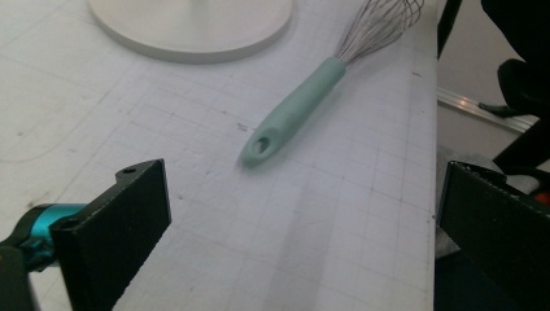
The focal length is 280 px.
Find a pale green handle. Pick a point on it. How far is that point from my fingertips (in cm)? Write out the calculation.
Where the fingertips would meet: pixel (299, 174), depth ≈ 11.4 cm
Pale green handle: pixel (279, 126), depth ≈ 20.5 cm
Forward = object depth - fingertip depth = 20.5 - 11.4 = 9.1 cm
Right of the fingertips ≈ -0.6 cm
Down from the fingertips ≈ -2.9 cm
Total distance = sqrt(forward^2 + right^2 + down^2) = sqrt(9.1^2 + (-0.6)^2 + (-2.9)^2) = 9.6 cm
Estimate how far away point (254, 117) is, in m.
0.234
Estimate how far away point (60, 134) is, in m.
0.200
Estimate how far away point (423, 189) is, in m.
0.223
